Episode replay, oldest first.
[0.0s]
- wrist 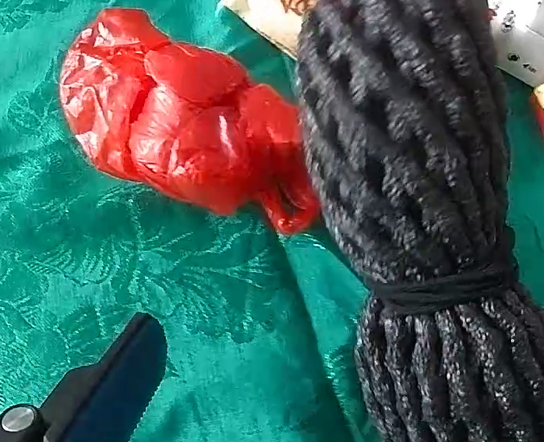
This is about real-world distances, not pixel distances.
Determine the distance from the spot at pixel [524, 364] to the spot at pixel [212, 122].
3.8 inches
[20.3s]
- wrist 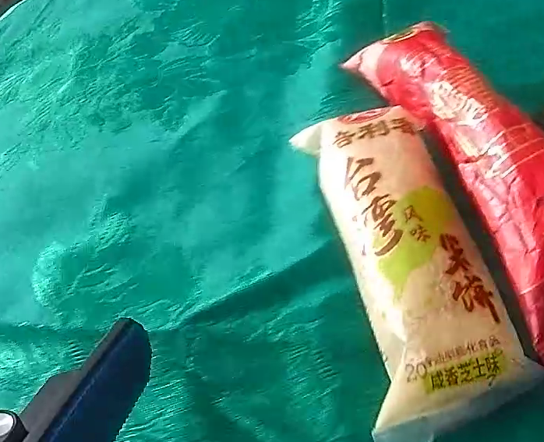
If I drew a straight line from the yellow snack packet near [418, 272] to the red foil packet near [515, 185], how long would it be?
1.2 inches
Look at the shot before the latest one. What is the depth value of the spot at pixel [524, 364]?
3.2 inches
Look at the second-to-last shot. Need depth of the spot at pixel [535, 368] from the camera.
3.2 inches
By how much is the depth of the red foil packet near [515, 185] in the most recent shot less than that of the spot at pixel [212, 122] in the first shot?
1.0 inches
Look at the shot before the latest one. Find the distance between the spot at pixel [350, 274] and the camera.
5.6 inches
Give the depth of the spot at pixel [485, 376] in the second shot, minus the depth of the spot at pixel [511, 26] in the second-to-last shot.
-2.5 inches
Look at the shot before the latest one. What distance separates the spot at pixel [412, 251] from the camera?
3.5 inches
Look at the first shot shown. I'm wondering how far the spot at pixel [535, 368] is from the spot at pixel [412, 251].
1.4 inches
